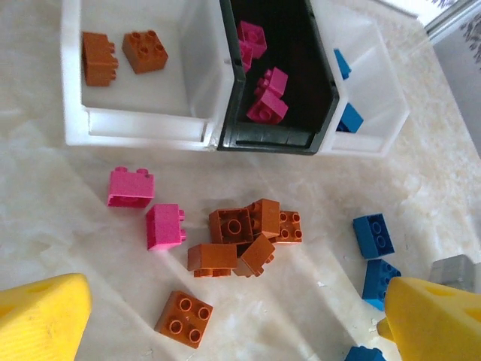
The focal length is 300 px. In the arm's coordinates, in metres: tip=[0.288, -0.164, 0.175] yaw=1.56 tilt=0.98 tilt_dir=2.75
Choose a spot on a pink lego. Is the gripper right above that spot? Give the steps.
Pink lego: pixel (131, 189)
Where the gripper would land: (134, 303)
Error right in the picture ≈ -0.020 m
Error up in the picture ≈ 0.077 m
Picture right, in the arm's axes = (cos(yaw), sin(yaw)) = (cos(1.56), sin(1.56)) = (0.011, 1.000)
Picture up, in the arm's axes = (-sin(yaw), cos(yaw)) = (-1.000, 0.011)
Move = error right × picture right + error up × picture up = -0.020 × (0.011, 1.000) + 0.077 × (-1.000, 0.011) = (-0.077, -0.019) m
Goal = tip + move = (0.288, -0.164) + (-0.077, -0.019) = (0.211, -0.183) m
Distance to move = √((-0.077)² + (-0.019)²) = 0.079 m
Lined up (within 0.02 m)? 0.079 ≥ 0.02, so no
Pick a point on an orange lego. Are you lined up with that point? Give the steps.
Orange lego: pixel (183, 321)
Where the gripper would land: (134, 303)
Error right in the picture ≈ 0.032 m
Error up in the picture ≈ -0.012 m
Picture right, in the arm's axes = (cos(yaw), sin(yaw)) = (cos(1.56), sin(1.56)) = (0.011, 1.000)
Picture up, in the arm's axes = (-sin(yaw), cos(yaw)) = (-1.000, 0.011)
Move = error right × picture right + error up × picture up = 0.032 × (0.011, 1.000) + (-0.012) × (-1.000, 0.011) = (0.012, 0.032) m
Goal = tip + move = (0.288, -0.164) + (0.012, 0.032) = (0.300, -0.132) m
Distance to move = √(0.012² + 0.032²) = 0.034 m
Lined up (within 0.02 m)? 0.034 ≥ 0.02, so no
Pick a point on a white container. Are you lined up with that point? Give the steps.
White container: pixel (173, 107)
Where the gripper would land: (134, 303)
Error right in the picture ≈ 0.010 m
Error up in the picture ≈ 0.182 m
Picture right, in the arm's axes = (cos(yaw), sin(yaw)) = (cos(1.56), sin(1.56)) = (0.011, 1.000)
Picture up, in the arm's axes = (-sin(yaw), cos(yaw)) = (-1.000, 0.011)
Move = error right × picture right + error up × picture up = 0.010 × (0.011, 1.000) + 0.182 × (-1.000, 0.011) = (-0.182, 0.012) m
Goal = tip + move = (0.288, -0.164) + (-0.182, 0.012) = (0.106, -0.152) m
Distance to move = √((-0.182)² + 0.012²) = 0.182 m
Lined up (within 0.02 m)? 0.182 ≥ 0.02, so no
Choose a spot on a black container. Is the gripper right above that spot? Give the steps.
Black container: pixel (288, 20)
Where the gripper would land: (134, 303)
Error right in the picture ≈ 0.118 m
Error up in the picture ≈ 0.308 m
Picture right, in the arm's axes = (cos(yaw), sin(yaw)) = (cos(1.56), sin(1.56)) = (0.011, 1.000)
Picture up, in the arm's axes = (-sin(yaw), cos(yaw)) = (-1.000, 0.011)
Move = error right × picture right + error up × picture up = 0.118 × (0.011, 1.000) + 0.308 × (-1.000, 0.011) = (-0.307, 0.121) m
Goal = tip + move = (0.288, -0.164) + (-0.307, 0.121) = (-0.019, -0.043) m
Distance to move = √((-0.307)² + 0.121²) = 0.330 m
Lined up (within 0.02 m)? 0.330 ≥ 0.02, so no
